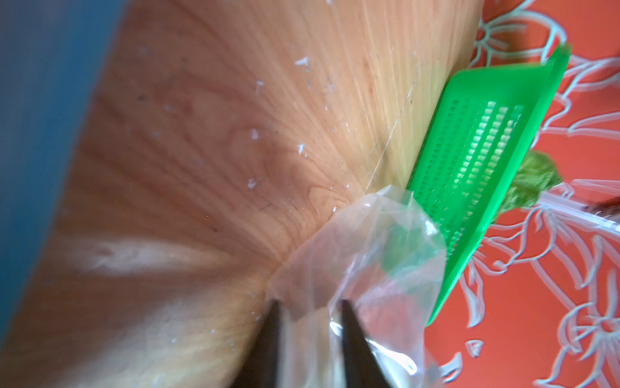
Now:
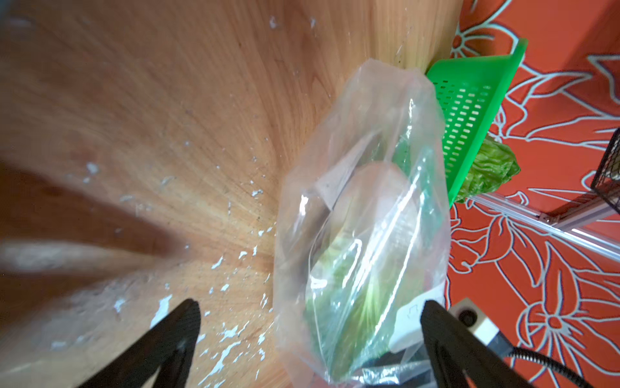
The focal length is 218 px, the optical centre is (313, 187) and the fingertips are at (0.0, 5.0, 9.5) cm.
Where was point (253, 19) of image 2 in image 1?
[227, 198]
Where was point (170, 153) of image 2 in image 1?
[155, 360]
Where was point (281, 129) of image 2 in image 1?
[278, 253]
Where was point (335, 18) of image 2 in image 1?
[327, 124]
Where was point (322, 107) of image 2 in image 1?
[323, 203]
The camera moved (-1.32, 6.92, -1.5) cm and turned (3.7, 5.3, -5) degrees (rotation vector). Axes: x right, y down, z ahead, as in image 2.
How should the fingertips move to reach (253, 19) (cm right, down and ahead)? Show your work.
Match in image 1: (227, 198)
Lens distortion: small
Without the rotation = (227, 198) rotated by (-3.7, -5.3, 5) degrees = (201, 204)
Shift in y = 204 - 19 = 185 px
Pixels from centre = 204 - 187 = 17 px
Depth = (focal length × move down - pixels from centre × move ahead) / shift = (218 × 6.92 - 17 × (-1.5)) / 185 = (1508.56 - (-25.5)) / 185 = 1534.06 / 185 = 8.3 cm
Right of the camera ≈ -2.3 cm
Down from the camera ≈ -6.0 cm
Offset = (right, down, depth) - fingertips = (-2.3, -6.0, 8.3) - (0.0, 5.0, 9.5) = (-2.3, -11.0, -1.2) cm
Between the fingers? no
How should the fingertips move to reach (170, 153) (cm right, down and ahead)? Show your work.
Match in image 1: (155, 360)
Lens distortion: small
Without the rotation = (155, 360) rotated by (-3.7, -5.3, 5) degrees = (94, 382)
Shift in y = 382 - 153 = 229 px
Pixels from centre = 382 - 187 = 195 px
Depth = (focal length × move down - pixels from centre × move ahead) / shift = (218 × 6.92 - 195 × (-1.5)) / 229 = (1508.56 - (-292.5)) / 229 = 1801.06 / 229 = 7.9 cm
Right of the camera = (x - centre x) × depth / focal length = (170 - 313) × 7.9 / 218 = -5.2 cm
Down from the camera = (y - centre y) × depth / focal length = (153 - 187) × 7.9 / 218 = -1.2 cm
Offset = (right, down, depth) - fingertips = (-5.2, -1.2, 7.9) - (0.0, 5.0, 9.5) = (-5.2, -6.2, -1.6) cm
Between the fingers? no
